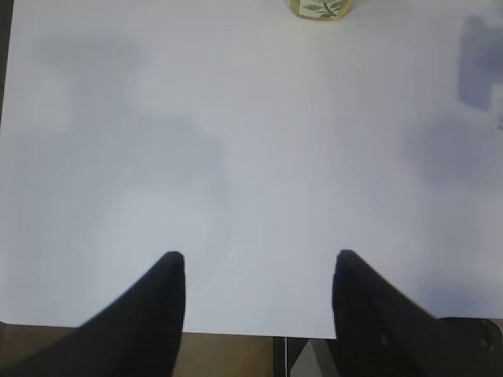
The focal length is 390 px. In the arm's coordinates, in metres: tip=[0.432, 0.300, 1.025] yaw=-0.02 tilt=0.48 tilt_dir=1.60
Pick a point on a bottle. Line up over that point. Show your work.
Bottle: pixel (331, 13)
Where the gripper would land: (261, 237)
Gap right in the image ≈ 0.067 m
Gap up in the image ≈ 0.219 m
Image right, in the arm's axes = (cos(yaw), sin(yaw)) = (cos(-0.02), sin(-0.02)) = (1.000, -0.020)
Image up, in the arm's axes = (-sin(yaw), cos(yaw)) = (0.020, 1.000)
Move = gap right × image right + gap up × image up = 0.067 × (1.000, -0.020) + 0.219 × (0.020, 1.000) = (0.071, 0.218) m
Goal = tip + move = (0.432, 0.300) + (0.071, 0.218) = (0.503, 0.518) m
Distance to move = √(0.071² + 0.218²) = 0.229 m
Lined up before the move (within 0.02 m)? 0.229 ≥ 0.02, so no
